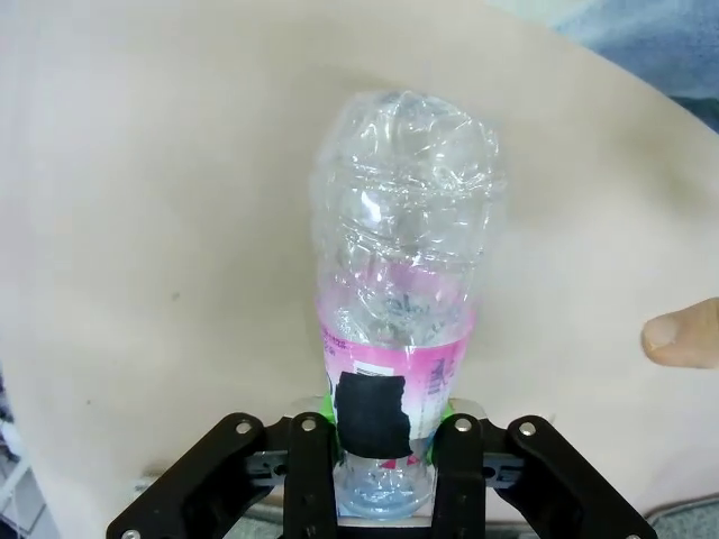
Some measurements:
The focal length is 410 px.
The depth of the beige worktop at <147, 225> is 0.148 meters.
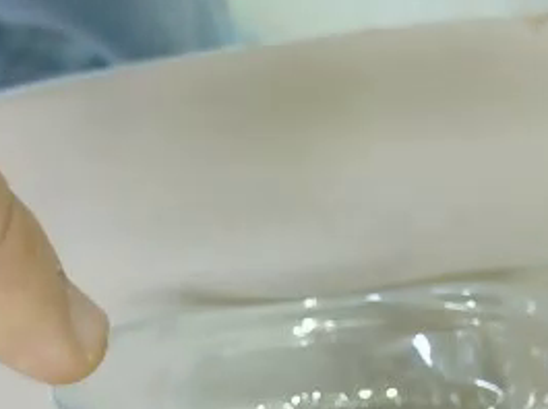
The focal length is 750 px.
The depth of the spot at pixel <410, 379> is 0.145 meters.
